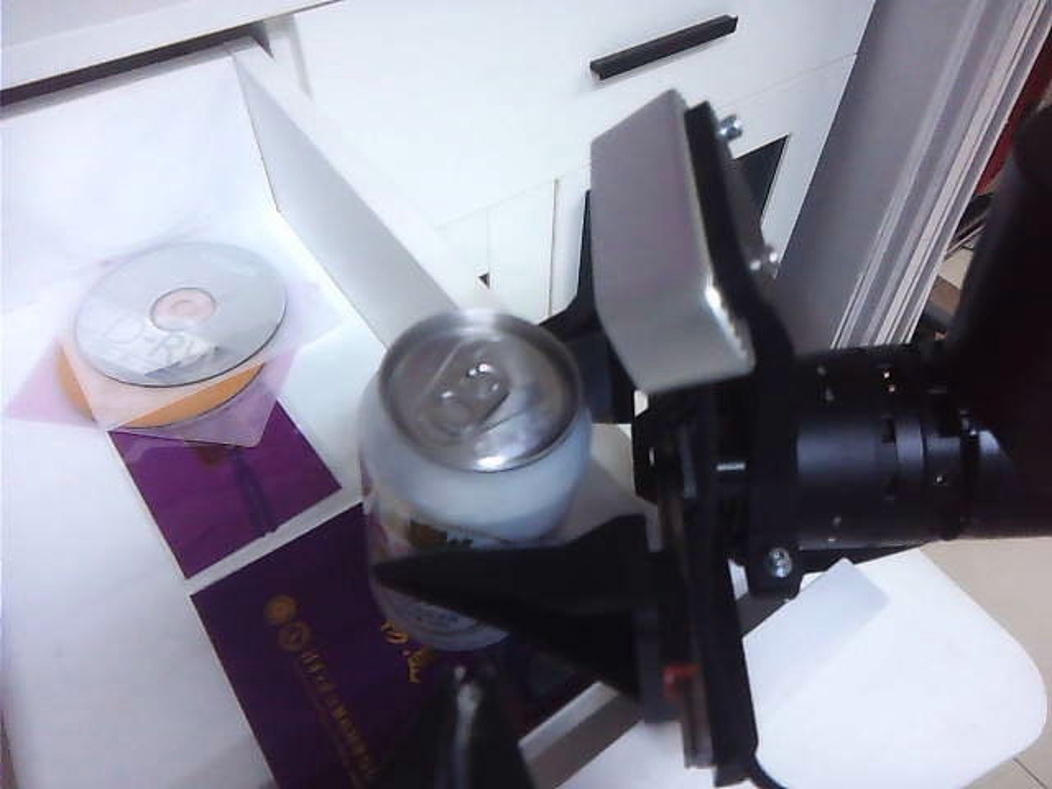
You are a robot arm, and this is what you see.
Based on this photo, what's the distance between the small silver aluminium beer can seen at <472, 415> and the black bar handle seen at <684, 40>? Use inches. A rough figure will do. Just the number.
21

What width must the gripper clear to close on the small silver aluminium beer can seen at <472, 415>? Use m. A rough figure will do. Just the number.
0.06

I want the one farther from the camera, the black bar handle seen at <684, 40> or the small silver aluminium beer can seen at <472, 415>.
black bar handle

